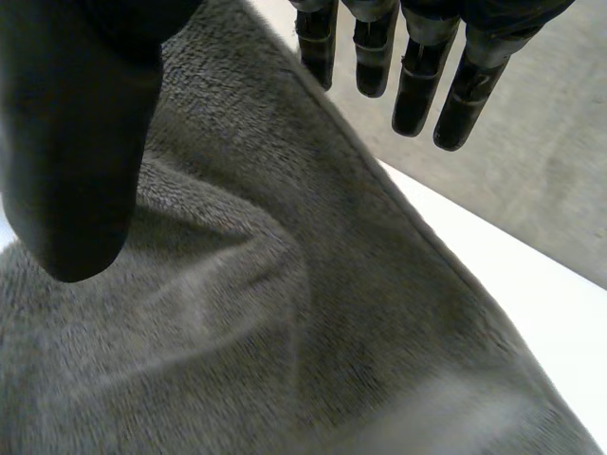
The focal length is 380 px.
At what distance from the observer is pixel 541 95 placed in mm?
515

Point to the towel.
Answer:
(285, 332)

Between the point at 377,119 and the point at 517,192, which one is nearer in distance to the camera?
the point at 517,192

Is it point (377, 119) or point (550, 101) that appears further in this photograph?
point (377, 119)

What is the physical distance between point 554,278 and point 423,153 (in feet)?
0.955

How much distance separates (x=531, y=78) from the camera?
1.715 feet

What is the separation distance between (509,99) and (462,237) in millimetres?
228

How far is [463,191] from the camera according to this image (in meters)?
0.605

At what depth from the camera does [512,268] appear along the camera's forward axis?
453 mm

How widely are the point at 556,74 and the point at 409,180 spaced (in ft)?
0.827

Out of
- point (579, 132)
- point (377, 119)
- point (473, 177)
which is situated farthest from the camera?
point (377, 119)

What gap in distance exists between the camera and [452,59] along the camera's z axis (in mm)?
601

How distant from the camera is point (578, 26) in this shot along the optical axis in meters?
0.481

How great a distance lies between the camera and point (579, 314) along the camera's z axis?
0.402m

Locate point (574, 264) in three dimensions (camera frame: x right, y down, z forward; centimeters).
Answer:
(37.0, 5.5, 50.0)

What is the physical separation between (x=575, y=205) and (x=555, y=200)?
0.95 inches

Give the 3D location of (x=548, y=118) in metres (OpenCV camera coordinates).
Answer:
(0.343, -0.146, 0.510)

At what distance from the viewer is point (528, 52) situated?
52.3 centimetres
